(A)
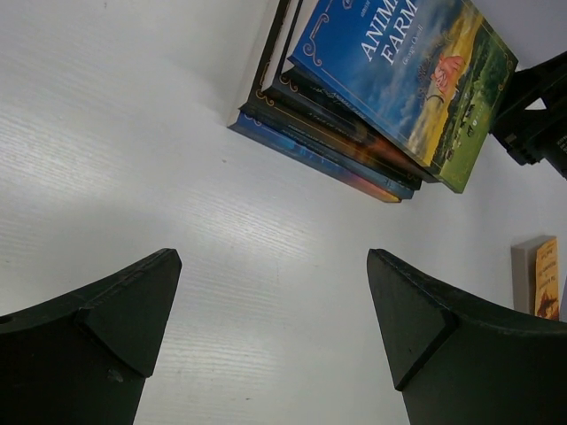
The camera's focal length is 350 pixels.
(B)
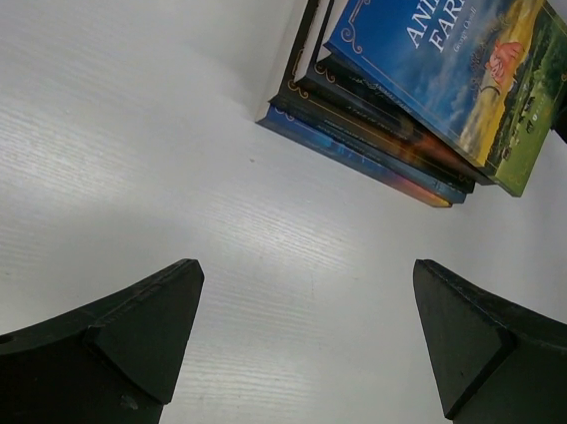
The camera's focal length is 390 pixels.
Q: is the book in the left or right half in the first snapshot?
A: right
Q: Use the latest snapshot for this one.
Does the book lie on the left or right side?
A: right
